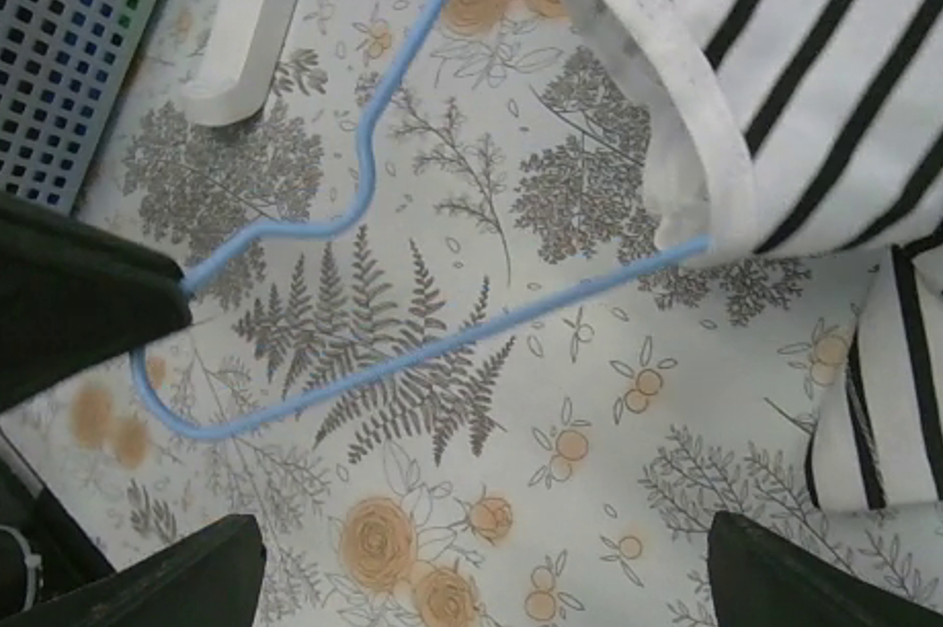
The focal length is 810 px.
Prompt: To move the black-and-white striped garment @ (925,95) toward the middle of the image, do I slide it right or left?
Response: Left

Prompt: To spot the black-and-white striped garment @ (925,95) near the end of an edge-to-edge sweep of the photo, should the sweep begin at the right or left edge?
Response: Left

